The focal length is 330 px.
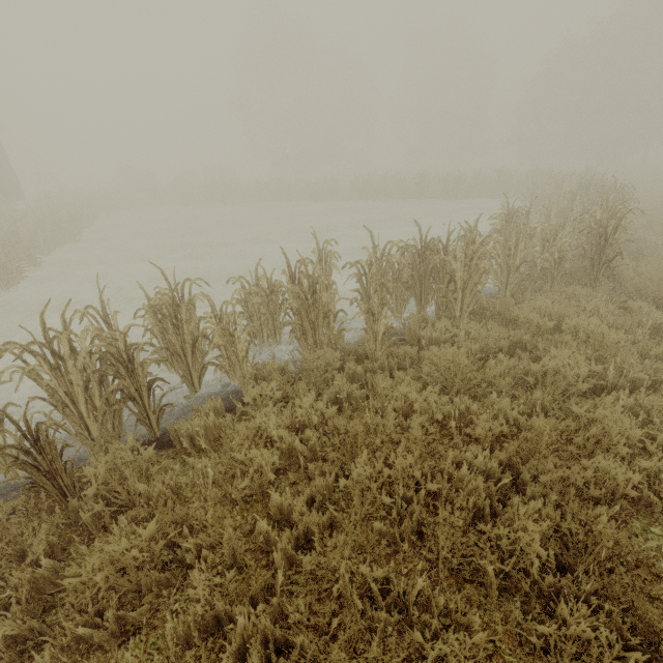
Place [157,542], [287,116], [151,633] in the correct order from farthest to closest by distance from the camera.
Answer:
[287,116]
[157,542]
[151,633]

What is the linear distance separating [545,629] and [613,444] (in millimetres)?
2343

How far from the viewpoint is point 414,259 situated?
269 inches

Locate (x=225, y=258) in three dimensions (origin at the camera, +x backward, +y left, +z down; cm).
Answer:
(-1437, 460, -317)

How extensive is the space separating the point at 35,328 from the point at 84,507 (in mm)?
7904

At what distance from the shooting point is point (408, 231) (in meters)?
17.0

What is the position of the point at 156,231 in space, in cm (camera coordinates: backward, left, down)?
(-2036, 1072, -614)

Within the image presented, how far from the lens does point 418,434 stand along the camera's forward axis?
3312 millimetres

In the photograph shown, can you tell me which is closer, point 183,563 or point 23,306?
point 183,563

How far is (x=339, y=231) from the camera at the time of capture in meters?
18.0

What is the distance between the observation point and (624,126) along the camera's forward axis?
30.6 m

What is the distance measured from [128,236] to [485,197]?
2375 cm

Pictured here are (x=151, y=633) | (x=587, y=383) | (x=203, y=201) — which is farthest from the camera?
(x=203, y=201)

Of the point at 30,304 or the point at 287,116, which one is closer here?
the point at 30,304

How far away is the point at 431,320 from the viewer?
652cm

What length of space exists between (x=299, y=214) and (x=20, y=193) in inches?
671

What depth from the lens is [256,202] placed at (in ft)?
95.3

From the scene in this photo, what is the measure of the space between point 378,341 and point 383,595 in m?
3.27

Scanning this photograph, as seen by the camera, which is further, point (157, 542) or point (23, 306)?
point (23, 306)
